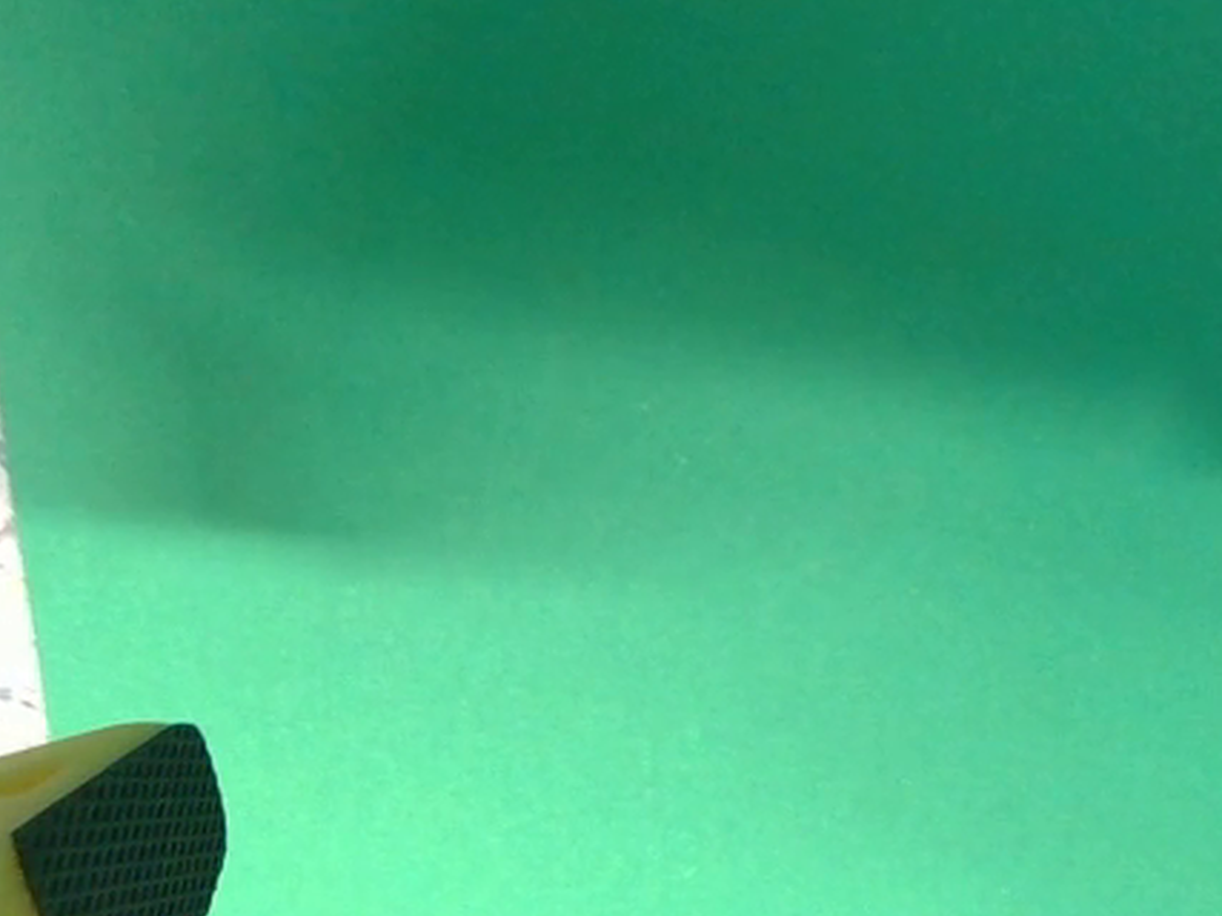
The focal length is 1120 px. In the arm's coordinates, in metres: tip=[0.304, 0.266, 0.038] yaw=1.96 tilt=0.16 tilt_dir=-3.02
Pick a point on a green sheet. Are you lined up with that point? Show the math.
Green sheet: pixel (794, 279)
Going straight down, the gripper lands at: (740, 604)
Error right in the picture ≈ 0.006 m
Error up in the picture ≈ 0.035 m
Picture right, in the arm's axes = (cos(yaw), sin(yaw)) = (cos(1.96), sin(1.96)) = (-0.379, 0.925)
Picture up, in the arm's axes = (-sin(yaw), cos(yaw)) = (-0.925, -0.379)
Move = error right × picture right + error up × picture up = 0.006 × (-0.379, 0.925) + 0.035 × (-0.925, -0.379) = (-0.035, -0.008) m
Target = tip + move = (0.304, 0.266) + (-0.035, -0.008) = (0.269, 0.258) m
Distance to move = √((-0.035)² + (-0.008)²) = 0.036 m
Lined up (within 0.02 m)? 0.036 ≥ 0.02, so no
